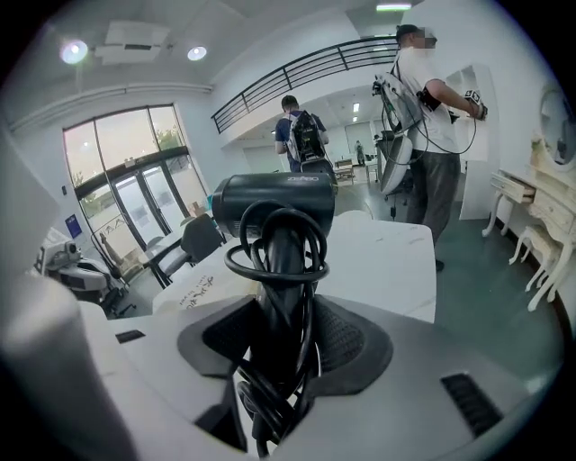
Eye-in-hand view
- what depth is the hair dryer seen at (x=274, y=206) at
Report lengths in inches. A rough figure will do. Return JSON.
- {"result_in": 5}
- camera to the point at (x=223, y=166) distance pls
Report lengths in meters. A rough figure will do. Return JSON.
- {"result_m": 4.66}
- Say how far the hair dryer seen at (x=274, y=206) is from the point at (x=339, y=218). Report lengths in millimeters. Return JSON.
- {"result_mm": 444}
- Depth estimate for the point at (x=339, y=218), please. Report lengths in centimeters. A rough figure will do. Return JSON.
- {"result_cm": 50}
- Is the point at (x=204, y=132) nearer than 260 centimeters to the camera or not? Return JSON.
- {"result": false}
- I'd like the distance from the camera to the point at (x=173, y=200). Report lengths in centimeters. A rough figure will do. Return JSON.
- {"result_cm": 342}
